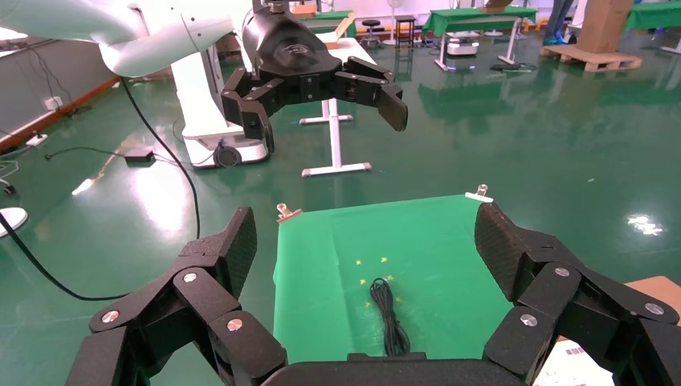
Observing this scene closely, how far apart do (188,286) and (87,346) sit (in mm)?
25

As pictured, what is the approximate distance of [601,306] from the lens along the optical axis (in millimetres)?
94

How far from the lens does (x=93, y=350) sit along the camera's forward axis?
0.08 metres

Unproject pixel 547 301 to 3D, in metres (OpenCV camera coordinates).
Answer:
(0.051, 0.026, 0.087)

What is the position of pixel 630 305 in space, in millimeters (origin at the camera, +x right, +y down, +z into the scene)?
(73, 28, 88)

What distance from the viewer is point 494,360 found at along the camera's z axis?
6.9 cm

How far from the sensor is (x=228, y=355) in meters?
0.08

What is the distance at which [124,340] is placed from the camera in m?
0.08

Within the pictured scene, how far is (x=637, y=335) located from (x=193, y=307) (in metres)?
0.11

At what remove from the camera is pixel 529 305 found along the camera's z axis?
0.280 ft

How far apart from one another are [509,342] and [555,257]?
0.05 meters

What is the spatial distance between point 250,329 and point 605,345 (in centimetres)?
9.4

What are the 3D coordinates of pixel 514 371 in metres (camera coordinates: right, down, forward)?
(0.033, 0.033, 0.067)

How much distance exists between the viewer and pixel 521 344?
7.3cm

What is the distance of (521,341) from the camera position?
0.07 meters

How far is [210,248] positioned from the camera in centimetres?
11.6
